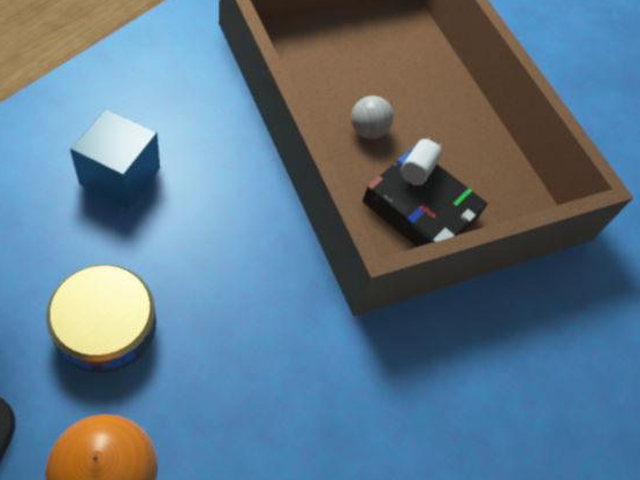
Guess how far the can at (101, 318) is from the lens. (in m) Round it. approx. 0.53 m
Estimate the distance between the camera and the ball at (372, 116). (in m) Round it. approx. 0.67 m
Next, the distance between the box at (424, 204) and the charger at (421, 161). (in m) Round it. approx. 0.04 m
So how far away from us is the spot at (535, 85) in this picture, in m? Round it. approx. 0.68 m
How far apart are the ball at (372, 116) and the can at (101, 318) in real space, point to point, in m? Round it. approx. 0.32 m
